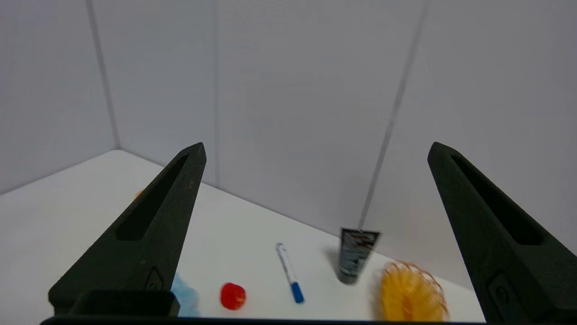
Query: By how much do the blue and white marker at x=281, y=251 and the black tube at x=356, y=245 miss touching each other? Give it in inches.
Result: around 3 in
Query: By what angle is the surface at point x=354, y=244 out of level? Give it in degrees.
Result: around 80°
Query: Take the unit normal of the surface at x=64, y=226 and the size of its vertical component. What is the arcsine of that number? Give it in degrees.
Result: around 90°
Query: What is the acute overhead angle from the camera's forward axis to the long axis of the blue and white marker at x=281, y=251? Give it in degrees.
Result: around 20°
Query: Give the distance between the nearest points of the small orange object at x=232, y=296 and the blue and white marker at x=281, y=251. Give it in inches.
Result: around 4 in
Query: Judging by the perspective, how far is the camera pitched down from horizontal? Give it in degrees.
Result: around 30°
